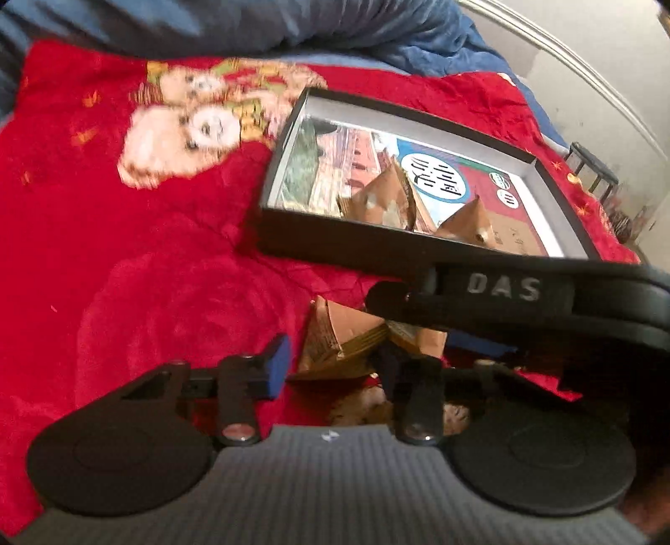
**At which pixel can you see a red blanket, and how far away, in millimetres? Write "N/A" for anything that's not in the picture.**
(x=125, y=268), 161 mm

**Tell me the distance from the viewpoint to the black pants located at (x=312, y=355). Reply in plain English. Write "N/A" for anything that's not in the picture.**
N/A

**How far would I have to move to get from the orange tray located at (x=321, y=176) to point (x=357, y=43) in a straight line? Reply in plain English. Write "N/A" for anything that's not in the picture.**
N/A

